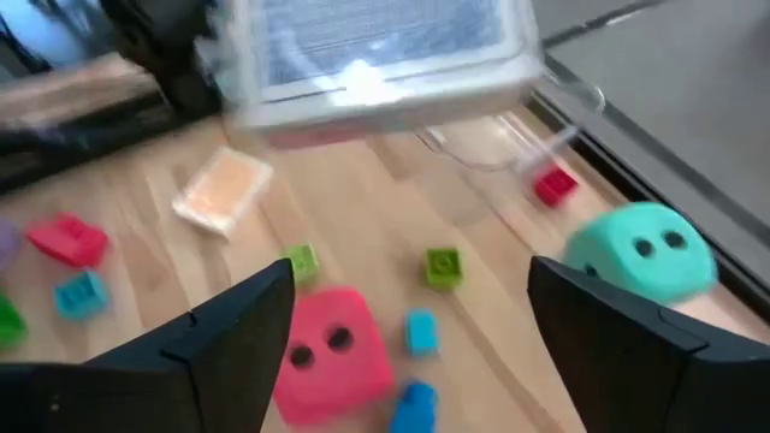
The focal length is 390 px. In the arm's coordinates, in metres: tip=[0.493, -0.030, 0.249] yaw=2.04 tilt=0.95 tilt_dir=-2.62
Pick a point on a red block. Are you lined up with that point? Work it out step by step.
Red block: pixel (67, 239)
Spot straight below the gripper: (416, 404)
Error right in the picture ≈ -0.324 m
Error up in the picture ≈ 0.137 m
Picture right, in the arm's axes = (cos(yaw), sin(yaw)) = (cos(2.04), sin(2.04)) = (-0.452, 0.892)
Picture up, in the arm's axes = (-sin(yaw), cos(yaw)) = (-0.892, -0.452)
Move = error right × picture right + error up × picture up = -0.324 × (-0.452, 0.892) + 0.137 × (-0.892, -0.452) = (0.024, -0.351) m
Goal = tip + move = (0.493, -0.030) + (0.024, -0.351) = (0.517, -0.381) m
Distance to move = √(0.024² + (-0.351)²) = 0.352 m
Lined up (within 0.02 m)? 0.352 ≥ 0.02, so no
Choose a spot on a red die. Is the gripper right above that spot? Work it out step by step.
Red die: pixel (335, 377)
Spot straight below the gripper: (416, 404)
Error right in the picture ≈ -0.054 m
Error up in the picture ≈ 0.009 m
Picture right, in the arm's axes = (cos(yaw), sin(yaw)) = (cos(2.04), sin(2.04)) = (-0.452, 0.892)
Picture up, in the arm's axes = (-sin(yaw), cos(yaw)) = (-0.892, -0.452)
Move = error right × picture right + error up × picture up = -0.054 × (-0.452, 0.892) + 0.009 × (-0.892, -0.452) = (0.016, -0.052) m
Goal = tip + move = (0.493, -0.030) + (0.016, -0.052) = (0.509, -0.082) m
Distance to move = √(0.016² + (-0.052)²) = 0.054 m
Lined up (within 0.02 m)? 0.054 ≥ 0.02, so no
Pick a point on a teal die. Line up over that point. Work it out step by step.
Teal die: pixel (640, 248)
Spot straight below the gripper: (416, 404)
Error right in the picture ≈ 0.181 m
Error up in the picture ≈ 0.105 m
Picture right, in the arm's axes = (cos(yaw), sin(yaw)) = (cos(2.04), sin(2.04)) = (-0.452, 0.892)
Picture up, in the arm's axes = (-sin(yaw), cos(yaw)) = (-0.892, -0.452)
Move = error right × picture right + error up × picture up = 0.181 × (-0.452, 0.892) + 0.105 × (-0.892, -0.452) = (-0.175, 0.114) m
Goal = tip + move = (0.493, -0.030) + (-0.175, 0.114) = (0.318, 0.084) m
Distance to move = √((-0.175)² + 0.114²) = 0.209 m
Lined up before the move (within 0.02 m)? 0.209 ≥ 0.02, so no
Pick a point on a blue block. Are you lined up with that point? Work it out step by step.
Blue block: pixel (81, 296)
Spot straight below the gripper: (416, 404)
Error right in the picture ≈ -0.292 m
Error up in the picture ≈ 0.084 m
Picture right, in the arm's axes = (cos(yaw), sin(yaw)) = (cos(2.04), sin(2.04)) = (-0.452, 0.892)
Picture up, in the arm's axes = (-sin(yaw), cos(yaw)) = (-0.892, -0.452)
Move = error right × picture right + error up × picture up = -0.292 × (-0.452, 0.892) + 0.084 × (-0.892, -0.452) = (0.057, -0.298) m
Goal = tip + move = (0.493, -0.030) + (0.057, -0.298) = (0.550, -0.328) m
Distance to move = √(0.057² + (-0.298)²) = 0.303 m
Lined up (within 0.02 m)? 0.303 ≥ 0.02, so no
